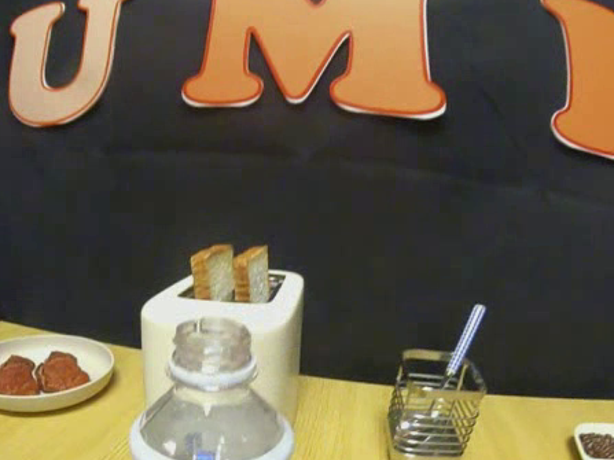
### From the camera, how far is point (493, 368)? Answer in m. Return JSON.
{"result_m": 0.498}

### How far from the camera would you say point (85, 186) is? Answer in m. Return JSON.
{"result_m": 0.597}

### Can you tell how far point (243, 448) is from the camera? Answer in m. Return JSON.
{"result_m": 0.106}

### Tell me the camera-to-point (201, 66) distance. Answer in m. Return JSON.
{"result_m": 0.562}

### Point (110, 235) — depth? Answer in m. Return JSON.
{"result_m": 0.591}

